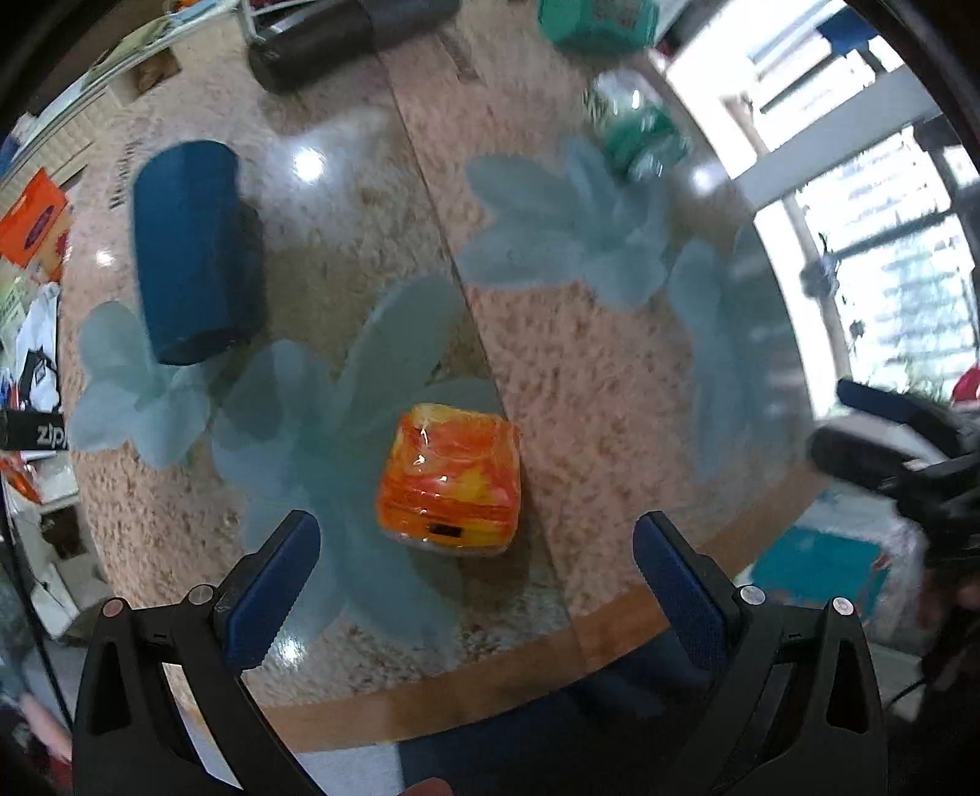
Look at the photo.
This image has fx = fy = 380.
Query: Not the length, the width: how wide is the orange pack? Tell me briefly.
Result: About 5.7 cm across.
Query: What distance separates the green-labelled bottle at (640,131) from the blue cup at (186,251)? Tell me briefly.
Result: Approximately 28.2 cm.
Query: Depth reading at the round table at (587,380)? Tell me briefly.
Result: 22.3 cm from the camera.
